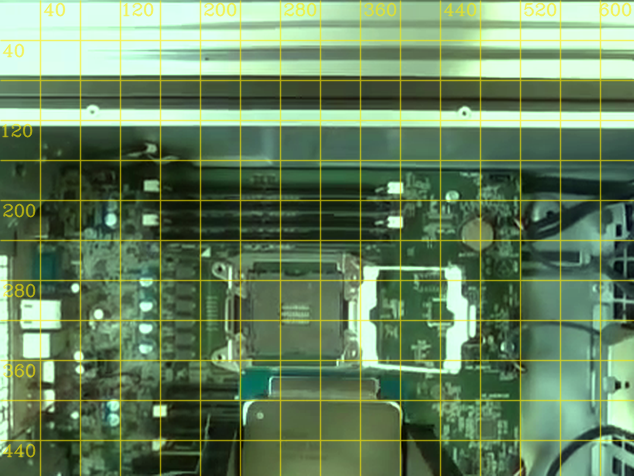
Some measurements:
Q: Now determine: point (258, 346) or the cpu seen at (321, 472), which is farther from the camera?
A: Point (258, 346)
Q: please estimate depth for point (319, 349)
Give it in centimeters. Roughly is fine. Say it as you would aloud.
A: Thirty-six centimetres
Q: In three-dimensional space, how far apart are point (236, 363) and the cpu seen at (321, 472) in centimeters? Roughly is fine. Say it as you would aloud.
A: Twenty-one centimetres
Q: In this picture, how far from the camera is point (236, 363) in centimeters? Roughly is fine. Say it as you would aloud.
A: Thirty-six centimetres
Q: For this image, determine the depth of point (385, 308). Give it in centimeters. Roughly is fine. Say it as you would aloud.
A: Thirty-seven centimetres
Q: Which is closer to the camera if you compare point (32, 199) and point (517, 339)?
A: Point (32, 199)
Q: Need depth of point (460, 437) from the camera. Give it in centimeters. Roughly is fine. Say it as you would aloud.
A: Thirty-seven centimetres
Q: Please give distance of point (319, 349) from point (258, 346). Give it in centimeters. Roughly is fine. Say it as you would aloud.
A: Four centimetres
